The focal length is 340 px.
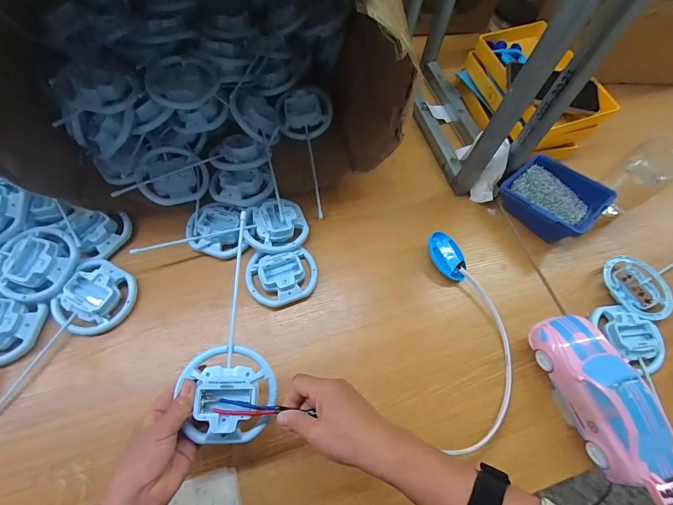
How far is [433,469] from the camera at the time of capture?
11.07 inches

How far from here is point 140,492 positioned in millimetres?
303

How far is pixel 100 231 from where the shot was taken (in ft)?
1.703

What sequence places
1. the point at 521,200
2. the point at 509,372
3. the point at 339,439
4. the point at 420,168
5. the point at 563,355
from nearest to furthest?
1. the point at 339,439
2. the point at 563,355
3. the point at 509,372
4. the point at 521,200
5. the point at 420,168

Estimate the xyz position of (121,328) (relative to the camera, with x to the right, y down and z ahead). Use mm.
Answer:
(-302, 107, 481)

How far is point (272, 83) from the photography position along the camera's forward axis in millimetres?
601

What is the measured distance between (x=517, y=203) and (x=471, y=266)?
0.122 m

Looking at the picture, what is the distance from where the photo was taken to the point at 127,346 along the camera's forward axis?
1.521ft

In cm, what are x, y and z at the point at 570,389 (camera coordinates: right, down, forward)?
(28.3, 16.6, 41.6)

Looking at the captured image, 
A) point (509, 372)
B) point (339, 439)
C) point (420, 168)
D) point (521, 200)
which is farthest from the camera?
point (420, 168)

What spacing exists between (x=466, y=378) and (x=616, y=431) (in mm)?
160

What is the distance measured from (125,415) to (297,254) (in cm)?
30.1

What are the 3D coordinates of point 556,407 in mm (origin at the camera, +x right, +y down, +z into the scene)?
(290, 205, 455)

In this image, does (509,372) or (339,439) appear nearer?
(339,439)

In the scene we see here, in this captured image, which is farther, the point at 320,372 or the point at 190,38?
the point at 190,38

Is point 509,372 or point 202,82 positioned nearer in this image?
point 509,372

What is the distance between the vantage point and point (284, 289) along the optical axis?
49.4cm

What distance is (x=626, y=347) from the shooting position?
46.8 cm

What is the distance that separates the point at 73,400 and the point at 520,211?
68.6 centimetres

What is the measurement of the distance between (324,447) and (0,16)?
2.302 ft

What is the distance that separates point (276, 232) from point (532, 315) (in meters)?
0.395

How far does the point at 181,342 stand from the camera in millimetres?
473

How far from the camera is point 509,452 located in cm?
42.8
